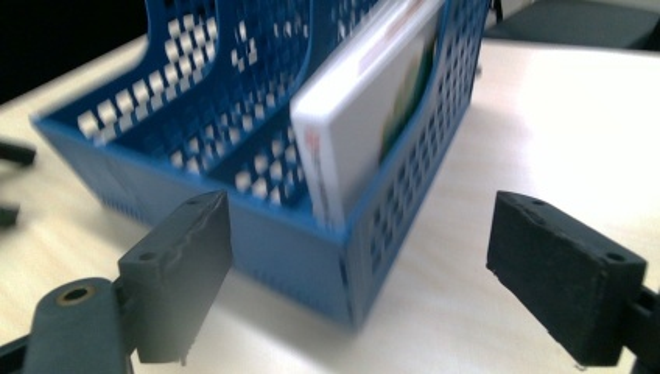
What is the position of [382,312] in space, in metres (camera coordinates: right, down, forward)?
(0.031, 0.074, 0.198)

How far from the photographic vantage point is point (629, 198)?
0.767 feet

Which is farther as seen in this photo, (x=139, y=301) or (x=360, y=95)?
(x=360, y=95)

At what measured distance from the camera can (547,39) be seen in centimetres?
90.4

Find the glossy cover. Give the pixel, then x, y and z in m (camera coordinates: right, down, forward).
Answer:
(366,109), at (0.016, -0.033, 0.148)

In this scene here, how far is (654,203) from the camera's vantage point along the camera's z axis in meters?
0.229

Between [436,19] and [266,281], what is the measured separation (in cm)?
18.0

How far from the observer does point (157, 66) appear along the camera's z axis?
30.4 cm

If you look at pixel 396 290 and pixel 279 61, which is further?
pixel 279 61

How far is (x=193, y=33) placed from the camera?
0.326 m

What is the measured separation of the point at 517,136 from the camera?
0.294m

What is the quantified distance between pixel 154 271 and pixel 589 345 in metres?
0.084

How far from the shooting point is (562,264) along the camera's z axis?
0.070 metres

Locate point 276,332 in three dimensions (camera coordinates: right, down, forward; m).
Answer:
(-0.031, 0.086, 0.198)

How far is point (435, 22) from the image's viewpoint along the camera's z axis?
0.598ft

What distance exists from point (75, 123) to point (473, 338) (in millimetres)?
319

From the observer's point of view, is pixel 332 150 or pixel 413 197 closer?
pixel 332 150

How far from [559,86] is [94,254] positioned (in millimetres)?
450
